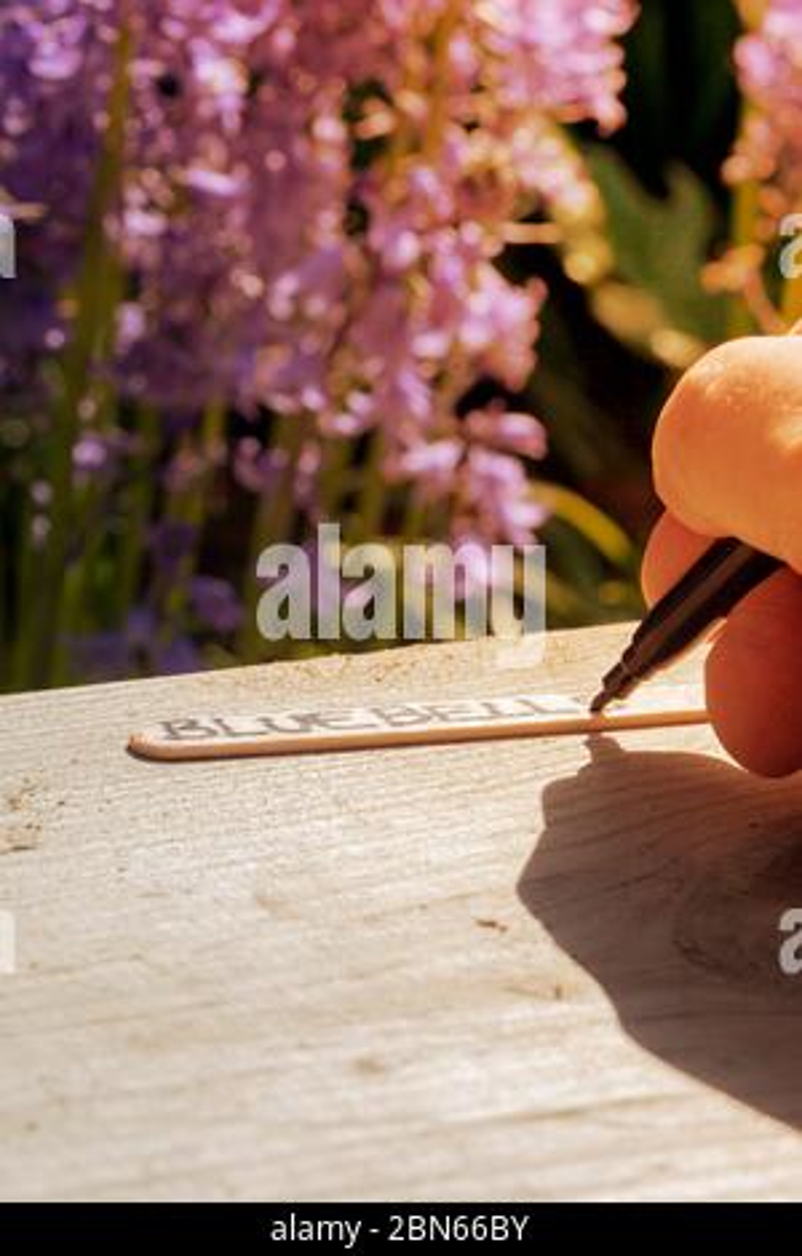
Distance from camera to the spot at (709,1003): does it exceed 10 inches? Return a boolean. true
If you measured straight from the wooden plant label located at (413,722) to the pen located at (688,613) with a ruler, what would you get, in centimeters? approx. 3.8 centimeters
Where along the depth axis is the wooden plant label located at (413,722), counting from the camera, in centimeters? approx. 44.4 centimeters
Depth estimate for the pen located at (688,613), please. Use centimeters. approx. 42.5 centimeters
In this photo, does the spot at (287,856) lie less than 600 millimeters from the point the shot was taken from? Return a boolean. true
